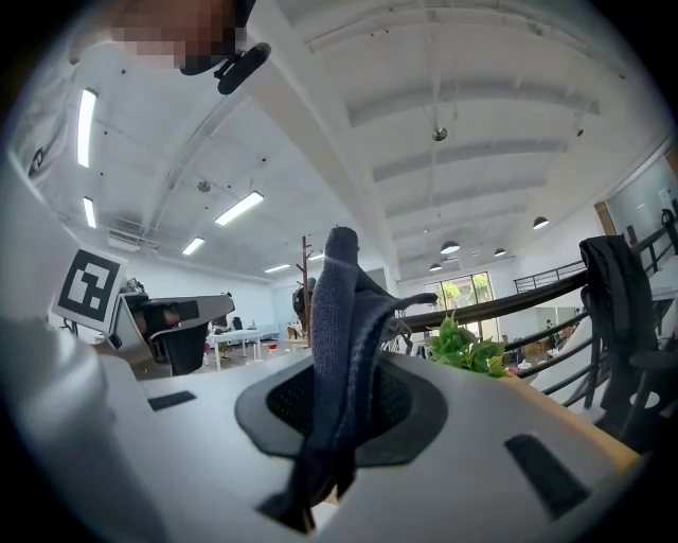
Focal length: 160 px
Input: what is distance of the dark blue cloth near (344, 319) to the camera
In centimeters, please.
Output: 8.3 centimeters
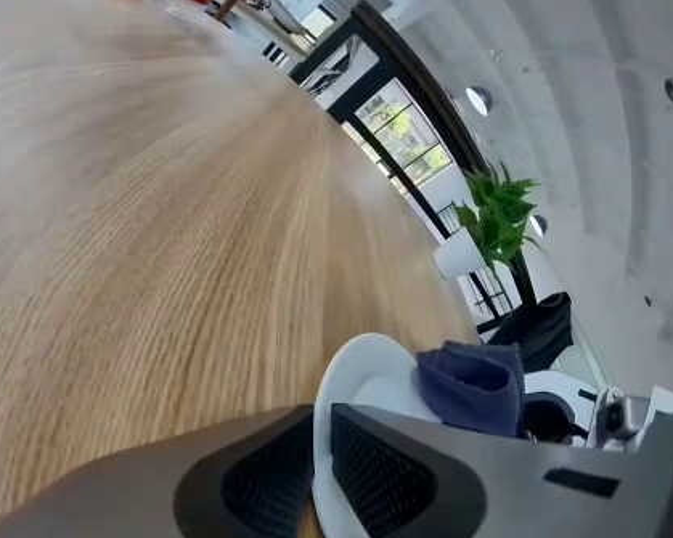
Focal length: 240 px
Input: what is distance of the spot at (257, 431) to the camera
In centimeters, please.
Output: 7.2 centimeters
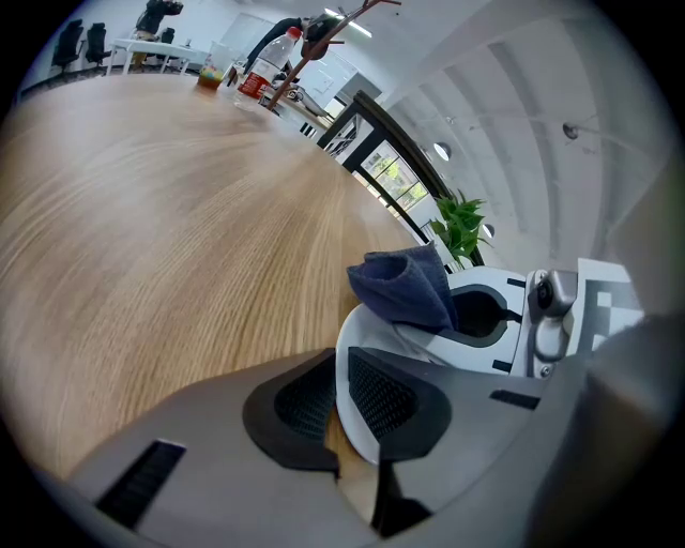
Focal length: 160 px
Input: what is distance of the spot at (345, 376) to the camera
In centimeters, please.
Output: 10.7 centimeters
